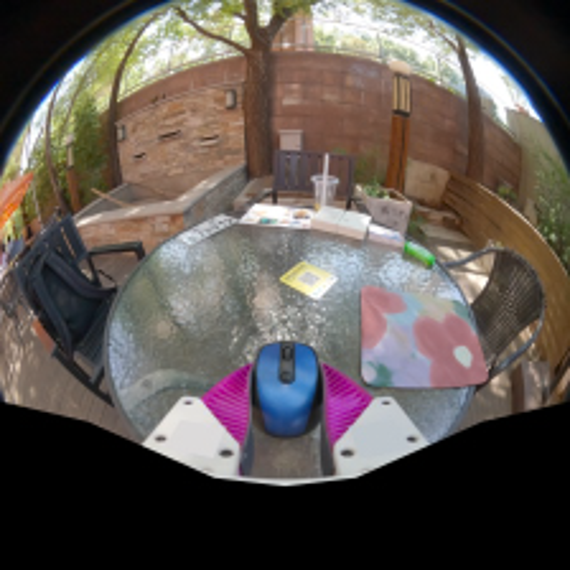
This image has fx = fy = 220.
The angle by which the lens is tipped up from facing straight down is 49°.
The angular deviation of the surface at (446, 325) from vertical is 90°.
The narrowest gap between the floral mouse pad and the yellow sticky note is 5.4 cm.
